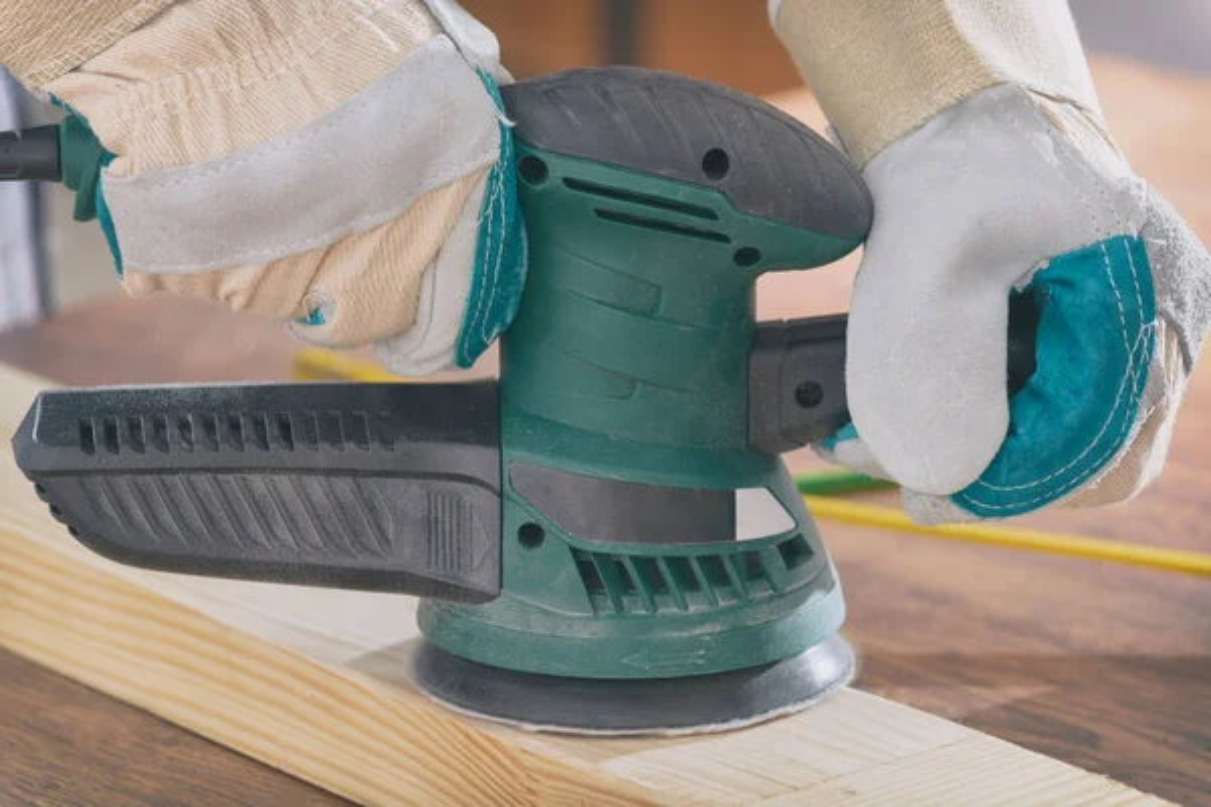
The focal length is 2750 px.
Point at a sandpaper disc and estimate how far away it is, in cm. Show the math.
Position in the image: (634, 697)
Opposite edges: (428, 693), (852, 676)
Size in the image = √((852 − 428)² + (693 − 676)²) = 424 px
Actual size ≈ 12.2 cm
Distance = focal length × actual size ÷ size in the image = 2750 × 12.2 ÷ 424 = 79.1 cm
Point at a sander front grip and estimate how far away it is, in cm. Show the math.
Position in the image: (822, 376)
Opposite edges: (749, 394), (1036, 329)
Size in the image = √((1036 − 749)² + (394 − 329)²) = 294 px
Actual size ≈ 8.5 cm
Distance = focal length × actual size ÷ size in the image = 2750 × 8.5 ÷ 294 = 79.5 cm
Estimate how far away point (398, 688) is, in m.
0.812
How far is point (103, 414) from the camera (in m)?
0.807
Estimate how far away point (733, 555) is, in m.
0.794
